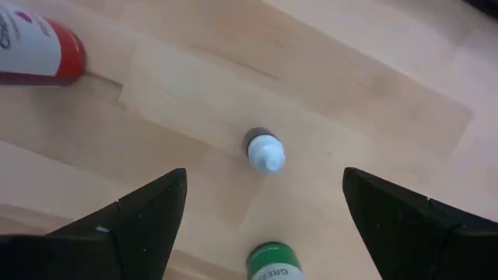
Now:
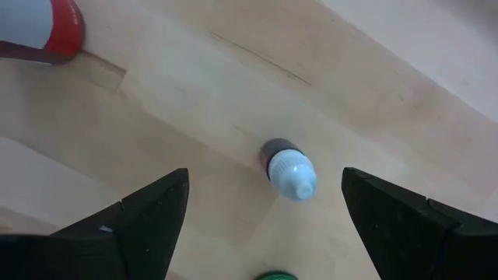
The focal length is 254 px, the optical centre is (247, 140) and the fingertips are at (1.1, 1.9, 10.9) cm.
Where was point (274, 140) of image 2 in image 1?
[254, 129]
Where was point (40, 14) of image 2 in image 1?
[47, 48]
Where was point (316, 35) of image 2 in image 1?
[280, 38]
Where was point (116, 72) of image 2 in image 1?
[115, 87]
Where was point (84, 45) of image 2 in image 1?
[86, 68]
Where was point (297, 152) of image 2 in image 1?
[270, 136]
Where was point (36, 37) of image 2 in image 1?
[46, 67]
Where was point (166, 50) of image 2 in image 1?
[154, 64]
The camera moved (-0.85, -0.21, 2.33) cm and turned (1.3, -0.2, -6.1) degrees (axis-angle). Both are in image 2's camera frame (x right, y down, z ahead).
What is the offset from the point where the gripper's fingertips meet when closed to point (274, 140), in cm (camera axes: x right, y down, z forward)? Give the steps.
Same point in image 1: (254, 129)
Lens distortion: small
Without the rotation = (254, 129) rotated by (-1.3, 0.2, 6.1) degrees = (256, 136)
Shift in x = 256 - 274 = -18 px
Pixels from centre = 256 - 247 = 9 px
Depth = (focal length × move right - pixels from centre × move ahead) / shift = (254 × (-0.85) - 9 × 2.33) / (-18) = (-215.9 - 20.97) / (-18) = -236.87 / (-18) = 13.2 cm
Right of the camera = (x - centre x) × depth / focal length = (274 - 247) × 13.2 / 254 = 1.4 cm
Down from the camera = (y - centre y) × depth / focal length = (140 - 140) × 13.2 / 254 = 0.0 cm
From the fingertips = (right, down, depth) - fingertips = (1.4, 0.0, 13.2) - (1.1, 1.9, 10.9) = (0.3, -1.9, 2.3) cm
Would the fingertips close on that exact spot? no
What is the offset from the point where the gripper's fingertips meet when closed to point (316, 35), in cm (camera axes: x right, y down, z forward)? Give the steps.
Same point in image 1: (280, 38)
Lens distortion: small
Without the rotation = (280, 38) rotated by (-1.3, 0.2, 6.1) degrees = (291, 49)
Shift in x = 291 - 316 = -25 px
Pixels from centre = 291 - 247 = 44 px
Depth = (focal length × move right - pixels from centre × move ahead) / shift = (254 × (-0.85) - 44 × 2.33) / (-25) = (-215.9 - 102.52) / (-25) = -318.42 / (-25) = 12.7 cm
Right of the camera = (x - centre x) × depth / focal length = (316 - 247) × 12.7 / 254 = 3.4 cm
Down from the camera = (y - centre y) × depth / focal length = (35 - 140) × 12.7 / 254 = -5.2 cm
From the fingertips = (right, down, depth) - fingertips = (3.4, -5.2, 12.7) - (1.1, 1.9, 10.9) = (2.3, -7.1, 1.8) cm
Would the fingertips close on that exact spot? no
